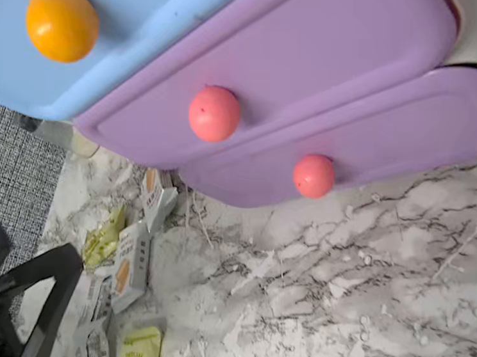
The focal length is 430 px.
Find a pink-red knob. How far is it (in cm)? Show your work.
Location: (213, 107)
Opposite edges: (189, 114), (240, 114)
Size in the image = 240 - 189 = 51 px
True size ≈ 2.1 cm
Distance = focal length * true size / size in the image = 430 * 2.1 / 51 = 17.7 cm
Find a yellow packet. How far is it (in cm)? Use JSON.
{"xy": [140, 344], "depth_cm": 38.1}
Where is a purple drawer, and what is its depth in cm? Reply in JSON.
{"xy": [341, 27], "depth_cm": 14.3}
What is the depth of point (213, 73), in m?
0.172
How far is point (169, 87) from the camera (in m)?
0.186
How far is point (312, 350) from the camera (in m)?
0.265
